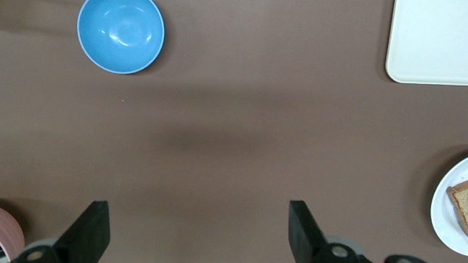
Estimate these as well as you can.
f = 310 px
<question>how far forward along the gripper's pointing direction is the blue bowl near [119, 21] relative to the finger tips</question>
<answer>35.1 cm</answer>
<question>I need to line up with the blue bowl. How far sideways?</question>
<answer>left 15.5 cm</answer>
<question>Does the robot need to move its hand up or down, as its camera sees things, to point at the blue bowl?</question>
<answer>up</answer>
